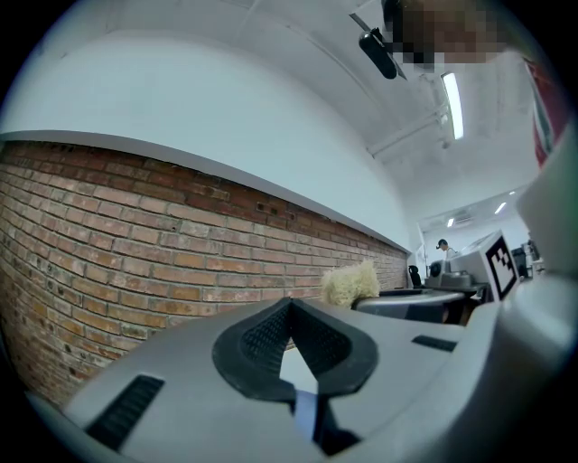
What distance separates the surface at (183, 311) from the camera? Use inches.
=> 15.1
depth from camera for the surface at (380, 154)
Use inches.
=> 74.1
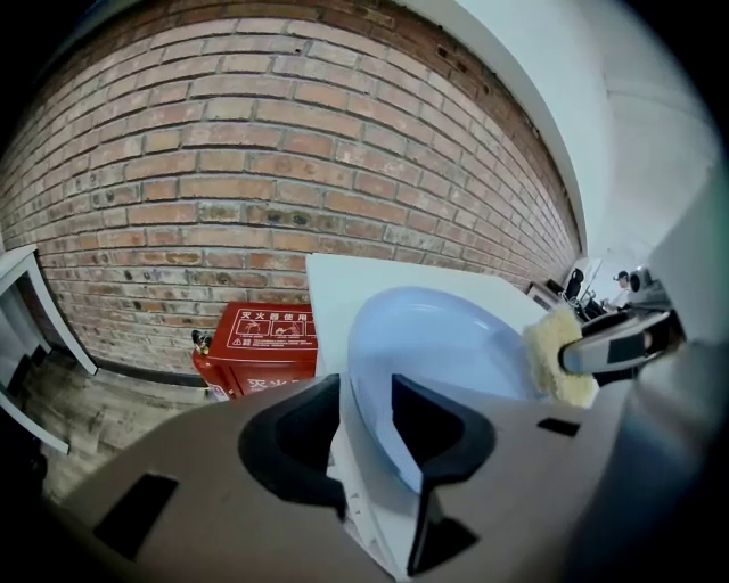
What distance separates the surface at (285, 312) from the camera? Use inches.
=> 18.5
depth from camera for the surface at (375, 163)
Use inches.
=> 14.7
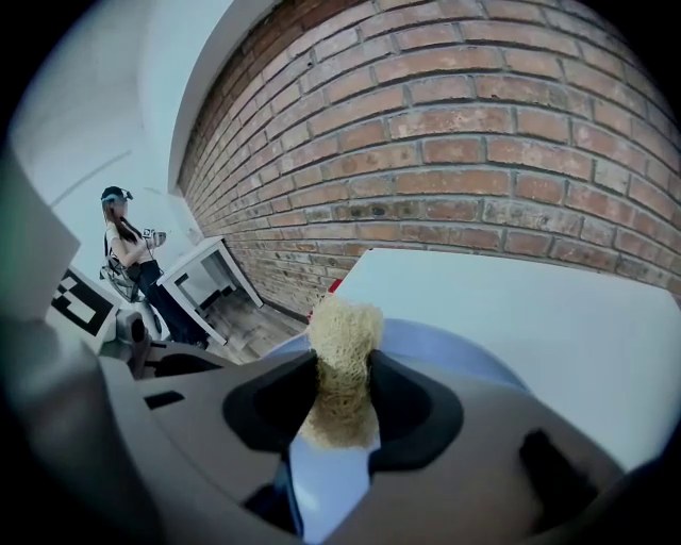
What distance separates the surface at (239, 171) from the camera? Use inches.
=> 22.1
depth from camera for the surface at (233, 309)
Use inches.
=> 62.2
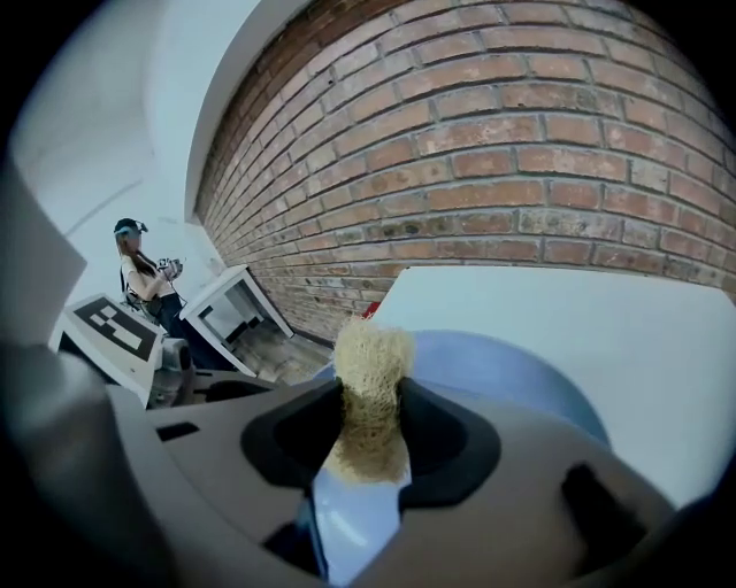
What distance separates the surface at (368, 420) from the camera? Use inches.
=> 3.4
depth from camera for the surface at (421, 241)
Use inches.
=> 16.4
